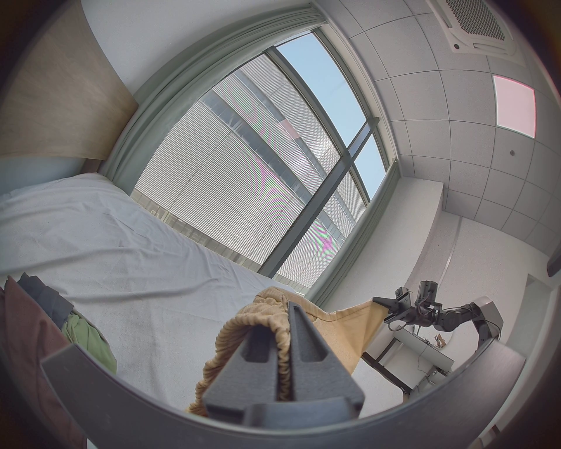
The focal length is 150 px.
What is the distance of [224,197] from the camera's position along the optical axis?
3.768 feet

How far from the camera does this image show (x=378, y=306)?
0.950ft

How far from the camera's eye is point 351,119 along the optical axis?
160.5cm

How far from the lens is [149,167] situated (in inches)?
30.74

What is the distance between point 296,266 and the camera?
167.2 cm

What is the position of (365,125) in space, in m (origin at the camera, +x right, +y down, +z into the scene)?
(1.228, -1.429, 1.744)

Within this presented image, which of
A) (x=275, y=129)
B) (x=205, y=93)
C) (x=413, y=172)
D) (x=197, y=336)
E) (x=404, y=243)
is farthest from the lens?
(x=413, y=172)

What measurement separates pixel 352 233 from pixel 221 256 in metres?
1.625

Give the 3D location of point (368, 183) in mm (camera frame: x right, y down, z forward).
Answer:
(1351, -634, 2037)

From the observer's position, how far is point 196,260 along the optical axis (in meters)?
0.757

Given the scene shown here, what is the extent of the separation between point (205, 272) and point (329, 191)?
137.0 cm

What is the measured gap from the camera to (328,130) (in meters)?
1.437

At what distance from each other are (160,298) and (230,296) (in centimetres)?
36.7

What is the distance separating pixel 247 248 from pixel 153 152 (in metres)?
1.060

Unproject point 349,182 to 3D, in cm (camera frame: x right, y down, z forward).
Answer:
(90.9, -54.6, 180.8)

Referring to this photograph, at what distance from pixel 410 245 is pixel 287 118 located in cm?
214.0

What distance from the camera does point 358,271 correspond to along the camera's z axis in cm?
192.2

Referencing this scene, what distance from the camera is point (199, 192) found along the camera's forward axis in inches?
40.73

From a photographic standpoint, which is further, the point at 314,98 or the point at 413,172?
the point at 413,172

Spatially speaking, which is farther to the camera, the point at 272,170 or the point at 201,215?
the point at 272,170

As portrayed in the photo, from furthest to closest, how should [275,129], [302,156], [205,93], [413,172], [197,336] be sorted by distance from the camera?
[413,172]
[302,156]
[275,129]
[205,93]
[197,336]

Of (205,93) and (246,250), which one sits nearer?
(205,93)

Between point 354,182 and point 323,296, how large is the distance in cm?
157.2
